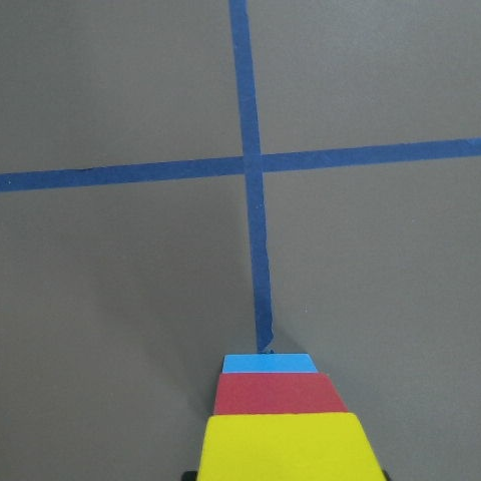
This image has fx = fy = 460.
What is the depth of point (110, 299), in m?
0.263
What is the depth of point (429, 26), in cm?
25.7
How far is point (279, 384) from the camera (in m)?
0.199
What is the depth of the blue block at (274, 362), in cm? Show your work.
Physical size: about 4.7 cm
Edge pixels: (223, 363), (313, 362)
Apparent size = sqrt((313 - 223)^2 + (363 - 362)^2) = 90 px
Distance from the camera = focal length * physical size / apparent size = 460 * 4.7 / 90 = 24.0 cm
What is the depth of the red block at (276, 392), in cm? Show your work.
Physical size: about 4.9 cm
Edge pixels: (216, 394), (336, 392)
Apparent size = sqrt((336 - 216)^2 + (394 - 392)^2) = 120 px
Distance from the camera = focal length * physical size / apparent size = 460 * 4.9 / 120 = 18.8 cm
